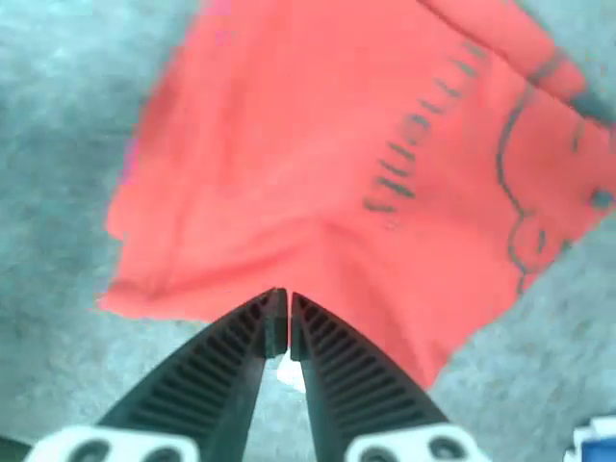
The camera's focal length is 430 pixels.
**Question:** What's nearer the camera in this picture, the point at x=67, y=267 or the point at x=601, y=79?
**Answer:** The point at x=601, y=79

**Question:** Estimate how far from the lens the red shirt at x=289, y=164 is.
**Answer:** 18.4 cm

**Question:** Can you see whether the point at x=519, y=398 or the point at x=179, y=138 is farther from the camera?
**Answer:** The point at x=519, y=398

**Question:** I wonder if the point at x=475, y=113 is further away from the camera than the point at x=347, y=390. True or false?
**Answer:** True

**Question:** Calculate the distance from the point at x=475, y=113 to the point at x=179, y=138.
**Answer:** 12.1 cm

**Question:** what depth is the point at x=362, y=284 at
**Answer:** 20.4 cm

**Question:** Please determine how far apart the point at x=519, y=398 and the red shirt at x=289, y=164 are.
**Answer:** 17.9 cm

